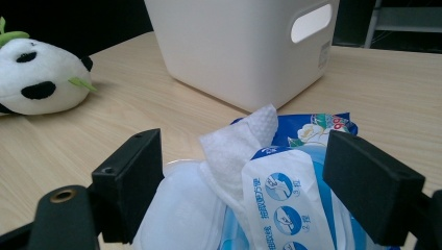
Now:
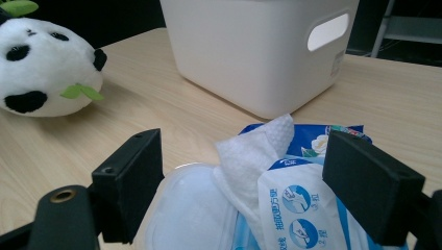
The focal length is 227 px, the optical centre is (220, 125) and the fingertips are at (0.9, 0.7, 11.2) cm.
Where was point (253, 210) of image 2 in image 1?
[239, 202]
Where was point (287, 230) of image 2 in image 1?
[271, 218]
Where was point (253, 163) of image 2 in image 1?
[237, 154]
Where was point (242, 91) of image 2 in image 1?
[230, 87]
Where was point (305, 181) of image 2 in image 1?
[287, 168]
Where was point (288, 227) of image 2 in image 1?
[272, 215]
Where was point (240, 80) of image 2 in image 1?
[227, 77]
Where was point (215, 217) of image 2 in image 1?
[203, 211]
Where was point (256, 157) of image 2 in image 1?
[239, 148]
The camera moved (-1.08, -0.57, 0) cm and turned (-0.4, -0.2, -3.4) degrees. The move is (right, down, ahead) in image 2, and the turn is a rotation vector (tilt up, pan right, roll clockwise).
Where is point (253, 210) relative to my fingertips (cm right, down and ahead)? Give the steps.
Same point in image 1: (239, 202)
Lens distortion: small
Without the rotation = (239, 202) rotated by (0.4, 0.2, 3.4) degrees = (235, 201)
Disparity in x = 235 - 253 = -18 px
Pixels from centre = 235 - 220 = 15 px
Depth = (focal length * move right - pixels from centre * move ahead) / disparity = (227 * (-1.08) - 15 * 0) / (-18) = (-245.16 - 0) / (-18) = -245.16 / (-18) = 13.6 cm
Right of the camera = (x - centre x) * depth / focal length = (253 - 220) * 13.6 / 227 = 2.0 cm
Down from the camera = (y - centre y) * depth / focal length = (210 - 125) * 13.6 / 227 = 5.1 cm
Offset = (right, down, depth) - fingertips = (2.0, 5.1, 13.6) - (0.9, 0.7, 11.2) = (1.1, 4.4, 2.4) cm
Is that point where the fingertips would close? no
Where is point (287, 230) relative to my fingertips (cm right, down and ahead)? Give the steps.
Same point in image 1: (271, 218)
Lens distortion: small
Without the rotation = (271, 218) rotated by (0.4, 0.2, 3.4) degrees = (266, 219)
Disparity in x = 266 - 287 = -21 px
Pixels from centre = 266 - 220 = 46 px
Depth = (focal length * move right - pixels from centre * move ahead) / disparity = (227 * (-1.08) - 46 * 0) / (-21) = (-245.16 - 0) / (-21) = -245.16 / (-21) = 11.7 cm
Right of the camera = (x - centre x) * depth / focal length = (287 - 220) * 11.7 / 227 = 3.5 cm
Down from the camera = (y - centre y) * depth / focal length = (230 - 125) * 11.7 / 227 = 5.4 cm
Offset = (right, down, depth) - fingertips = (3.5, 5.4, 11.7) - (0.9, 0.7, 11.2) = (2.6, 4.7, 0.5) cm
Is that point where the fingertips would close? no
